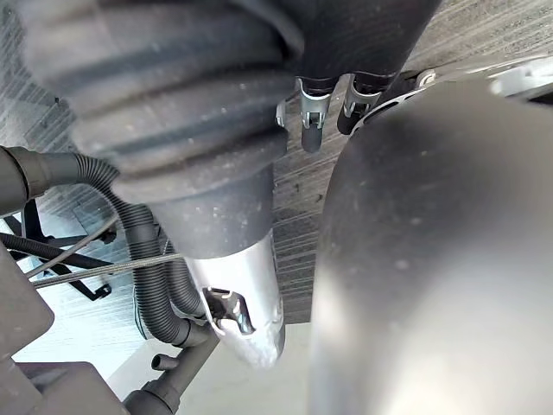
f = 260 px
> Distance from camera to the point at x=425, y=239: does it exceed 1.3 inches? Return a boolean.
True
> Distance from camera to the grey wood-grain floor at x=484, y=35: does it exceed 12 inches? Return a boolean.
True
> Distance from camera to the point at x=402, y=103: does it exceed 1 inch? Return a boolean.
True
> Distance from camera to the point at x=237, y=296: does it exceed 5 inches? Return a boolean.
False
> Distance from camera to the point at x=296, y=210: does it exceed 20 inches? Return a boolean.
True
